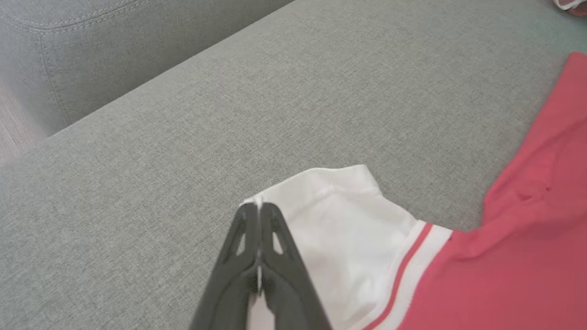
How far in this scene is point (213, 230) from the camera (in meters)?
0.181

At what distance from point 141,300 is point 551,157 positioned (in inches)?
11.01

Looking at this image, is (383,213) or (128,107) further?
(128,107)

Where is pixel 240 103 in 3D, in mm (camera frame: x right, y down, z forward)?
(-39, -45, 236)

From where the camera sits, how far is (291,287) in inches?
2.83

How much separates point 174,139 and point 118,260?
87 mm

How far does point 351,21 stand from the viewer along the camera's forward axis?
30.3 cm

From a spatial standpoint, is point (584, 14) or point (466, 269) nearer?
point (466, 269)

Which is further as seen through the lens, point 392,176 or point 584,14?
point 584,14

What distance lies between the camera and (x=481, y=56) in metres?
0.292

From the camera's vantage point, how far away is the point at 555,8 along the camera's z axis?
35.8 cm

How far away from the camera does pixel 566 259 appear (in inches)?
7.75

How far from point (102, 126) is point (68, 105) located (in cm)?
17.4

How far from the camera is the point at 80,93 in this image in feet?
1.118

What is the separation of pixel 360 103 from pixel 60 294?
0.740 feet

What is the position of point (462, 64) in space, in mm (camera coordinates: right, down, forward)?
(137, -82, 282)

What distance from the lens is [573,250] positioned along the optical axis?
201 millimetres
